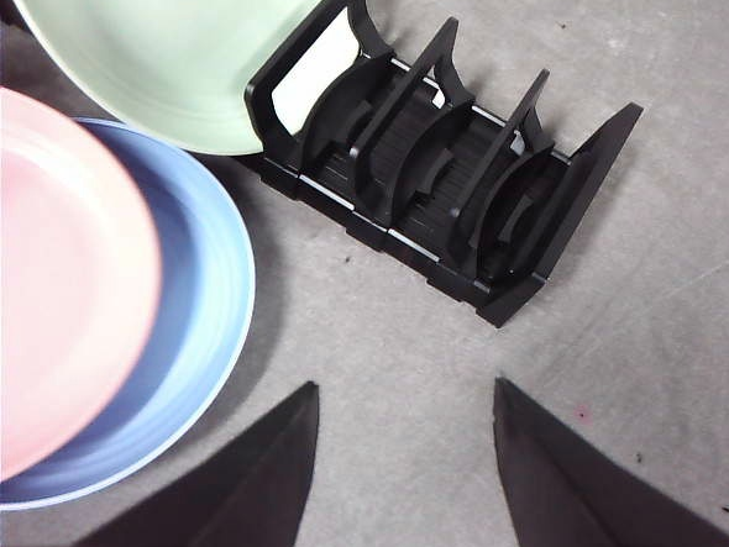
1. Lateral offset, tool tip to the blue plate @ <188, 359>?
11.3 centimetres left
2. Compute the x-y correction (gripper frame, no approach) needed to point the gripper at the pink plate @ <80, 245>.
18.1 centimetres left, 3.0 centimetres down
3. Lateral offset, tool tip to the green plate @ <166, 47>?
12.4 centimetres left
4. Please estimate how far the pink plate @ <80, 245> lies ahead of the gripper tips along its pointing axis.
approximately 19.1 centimetres
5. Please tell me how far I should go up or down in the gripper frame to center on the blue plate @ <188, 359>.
7.9 centimetres down
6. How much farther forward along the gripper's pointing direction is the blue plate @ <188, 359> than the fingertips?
approximately 14.9 centimetres
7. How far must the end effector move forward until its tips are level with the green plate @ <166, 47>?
approximately 20.8 centimetres
